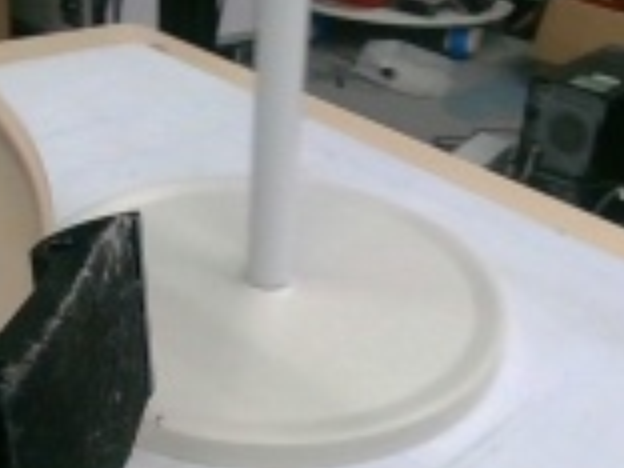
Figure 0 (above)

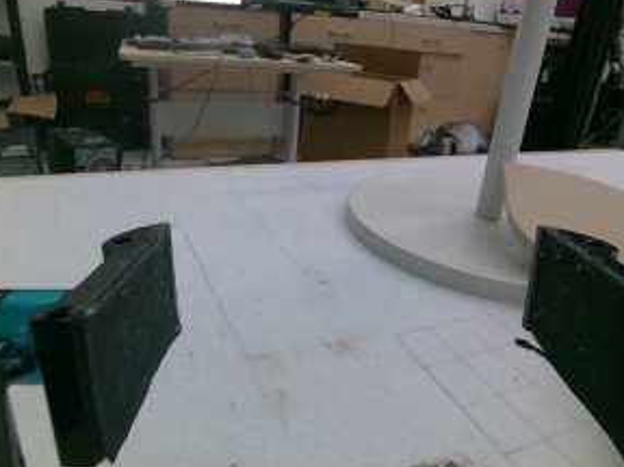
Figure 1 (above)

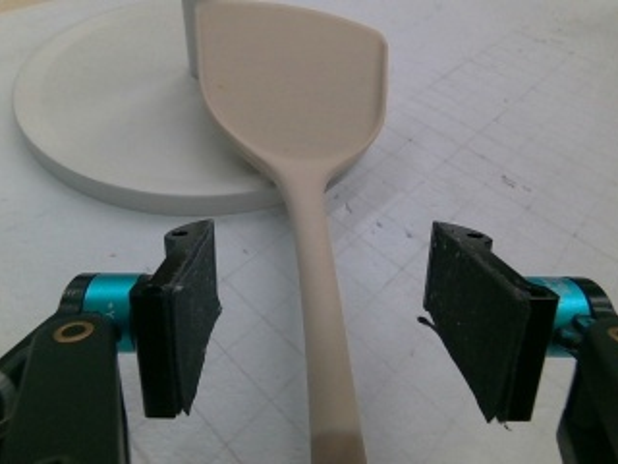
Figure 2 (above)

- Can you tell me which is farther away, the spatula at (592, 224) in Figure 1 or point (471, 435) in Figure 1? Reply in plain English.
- The spatula at (592, 224) in Figure 1 is the farther one.
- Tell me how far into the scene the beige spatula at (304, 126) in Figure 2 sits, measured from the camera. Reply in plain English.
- About 20.0 cm.
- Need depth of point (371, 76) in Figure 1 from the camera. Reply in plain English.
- Point (371, 76) in Figure 1 sits about 252.1 cm away.
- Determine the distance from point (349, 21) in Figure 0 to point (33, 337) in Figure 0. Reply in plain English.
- About 303.8 cm apart.
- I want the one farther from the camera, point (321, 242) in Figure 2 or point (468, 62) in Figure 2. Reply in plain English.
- Point (468, 62) in Figure 2 is farther.
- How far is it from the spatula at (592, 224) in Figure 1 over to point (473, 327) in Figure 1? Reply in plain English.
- 11.1 cm
